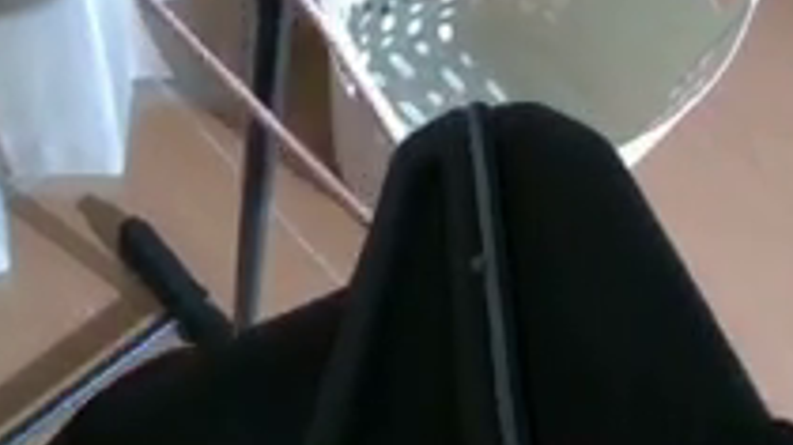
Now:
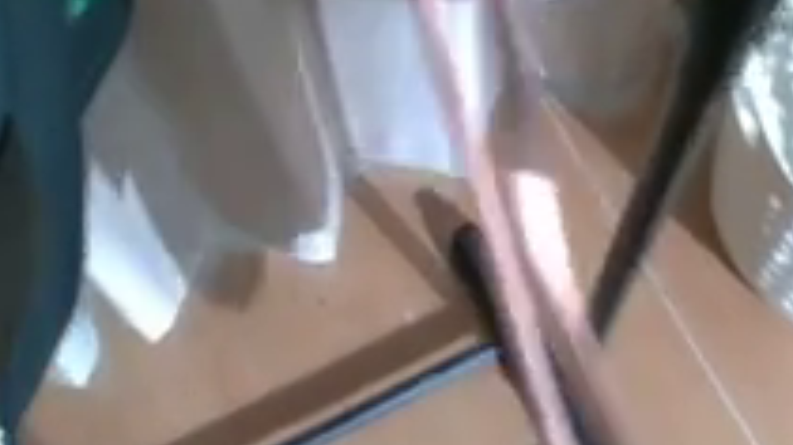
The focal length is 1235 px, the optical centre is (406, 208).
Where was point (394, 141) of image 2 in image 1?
[46, 150]
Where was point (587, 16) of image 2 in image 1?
[199, 18]
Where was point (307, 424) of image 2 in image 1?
[12, 424]
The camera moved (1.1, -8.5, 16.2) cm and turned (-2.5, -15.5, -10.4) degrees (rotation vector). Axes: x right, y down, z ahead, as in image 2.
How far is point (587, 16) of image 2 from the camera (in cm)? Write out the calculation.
Same point in image 1: (199, 18)
Lens distortion: small
Without the rotation = (199, 18) rotated by (2.5, 15.5, 10.4) degrees = (576, -41)
Parallax in y = -41 - 16 = -57 px
Pixels from centre = -41 - 208 = -249 px
Depth = (focal length × move down - pixels from centre × move ahead) / parallax = (1235 × (-8.5) - (-249) × 16.2) / (-57) = (-10497.5 - (-4033.8)) / (-57) = -6463.7 / (-57) = 113.4 cm
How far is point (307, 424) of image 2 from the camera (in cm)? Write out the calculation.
Same point in image 1: (12, 424)
Lens distortion: small
Without the rotation = (12, 424) rotated by (2.5, 15.5, 10.4) degrees = (333, 318)
Parallax in y = 318 - 424 = -106 px
Pixels from centre = 318 - 208 = 110 px
Depth = (focal length × move down - pixels from centre × move ahead) / parallax = (1235 × (-8.5) - 110 × 16.2) / (-106) = (-10497.5 - 1782) / (-106) = -12279.5 / (-106) = 115.8 cm
